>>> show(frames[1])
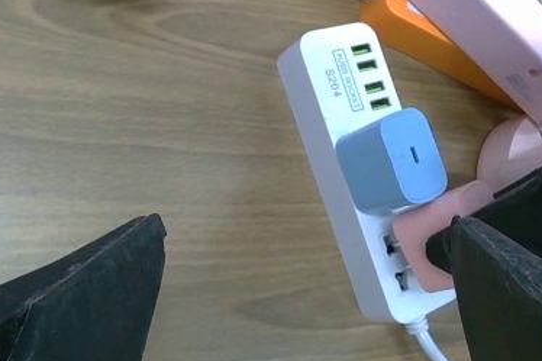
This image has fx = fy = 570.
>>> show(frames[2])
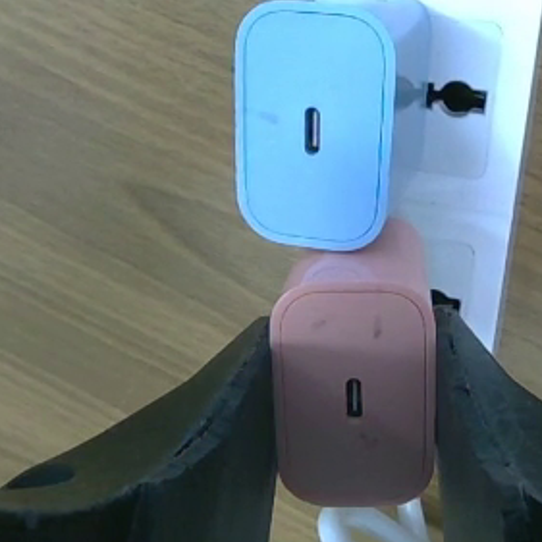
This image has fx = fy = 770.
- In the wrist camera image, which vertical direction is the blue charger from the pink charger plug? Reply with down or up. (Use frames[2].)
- Up
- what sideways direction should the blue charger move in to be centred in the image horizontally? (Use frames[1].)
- Left
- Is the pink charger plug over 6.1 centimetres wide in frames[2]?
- No
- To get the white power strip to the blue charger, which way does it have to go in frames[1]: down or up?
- Down
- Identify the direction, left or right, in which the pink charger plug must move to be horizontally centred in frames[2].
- Left
